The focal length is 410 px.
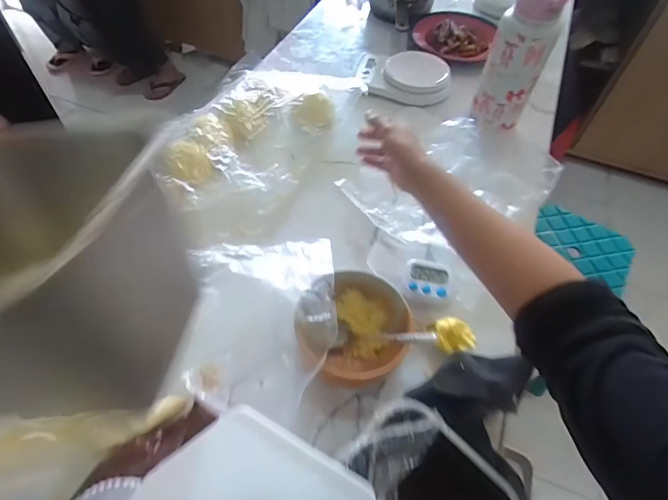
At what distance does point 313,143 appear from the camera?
27.20 inches

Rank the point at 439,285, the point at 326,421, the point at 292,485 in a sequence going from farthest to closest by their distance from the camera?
the point at 439,285 > the point at 326,421 > the point at 292,485

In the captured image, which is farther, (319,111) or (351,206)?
(319,111)

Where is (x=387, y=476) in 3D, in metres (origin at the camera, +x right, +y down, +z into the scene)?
(0.044, 0.187, 0.342)

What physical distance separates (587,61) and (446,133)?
1.288m

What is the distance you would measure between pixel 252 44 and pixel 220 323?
68.66 inches

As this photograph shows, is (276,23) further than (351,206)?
Yes

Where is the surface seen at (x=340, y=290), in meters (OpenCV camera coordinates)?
(0.008, 0.051, 0.516)

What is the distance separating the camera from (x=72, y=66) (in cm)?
208.5

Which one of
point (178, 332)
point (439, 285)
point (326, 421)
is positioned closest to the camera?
point (178, 332)

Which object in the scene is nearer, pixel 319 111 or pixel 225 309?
pixel 225 309

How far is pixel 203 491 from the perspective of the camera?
333 millimetres

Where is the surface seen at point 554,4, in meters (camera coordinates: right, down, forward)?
(0.304, -0.338, 0.570)

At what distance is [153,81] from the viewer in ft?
6.395

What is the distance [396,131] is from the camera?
18.54 inches

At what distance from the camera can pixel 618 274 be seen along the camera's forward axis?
1.032 meters

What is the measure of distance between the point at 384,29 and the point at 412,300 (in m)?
0.720

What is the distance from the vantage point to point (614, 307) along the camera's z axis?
1.045 ft

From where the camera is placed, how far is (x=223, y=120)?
677 millimetres

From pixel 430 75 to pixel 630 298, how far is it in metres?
1.533

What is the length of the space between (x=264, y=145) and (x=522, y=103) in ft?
1.420

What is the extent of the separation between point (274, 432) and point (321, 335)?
0.119 meters

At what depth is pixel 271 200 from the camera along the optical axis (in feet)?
2.054
